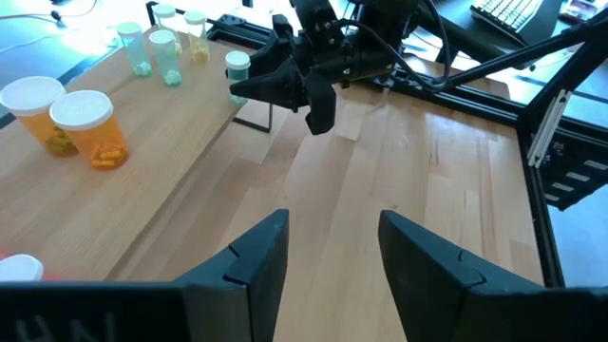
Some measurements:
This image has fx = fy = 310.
1. From the camera's view, to sweep the tiny bottle at pixel <129, 29> away from the gripper, do you sweep to the left?
[A] no
[B] yes
[B] yes
2. If the tiny bottle at pixel <129, 29> is to end up where the white cap at pixel <30, 94> is now, must it go right or left in the camera view?
[A] left
[B] right
[A] left
3. If objects in the photo were listed from top to bottom, which of the white cap at pixel <30, 94> or the tiny bottle at pixel <129, 29> would come earlier?
[A] the white cap
[B] the tiny bottle
[B] the tiny bottle
